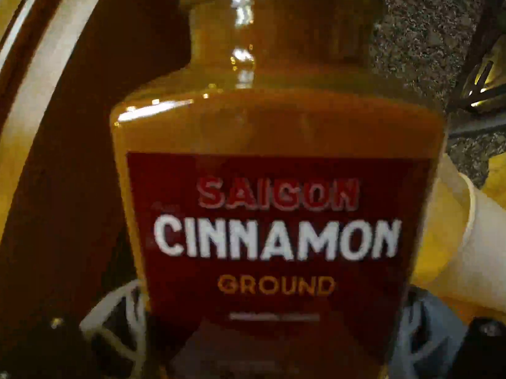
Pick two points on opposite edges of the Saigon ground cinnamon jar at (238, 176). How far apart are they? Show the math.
Physical size ≈ 7.4 cm
Edges: (123, 198), (445, 139)
Apparent size = √((445 - 123)² + (198 - 139)²) = 327 px
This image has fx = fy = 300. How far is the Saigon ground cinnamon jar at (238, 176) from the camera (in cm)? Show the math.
Distance from the camera = focal length · physical size / apparent size = 300 · 7.4 / 327 = 6.8 cm
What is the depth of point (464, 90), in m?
0.425
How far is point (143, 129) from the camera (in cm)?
6.0
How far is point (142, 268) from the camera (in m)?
0.074
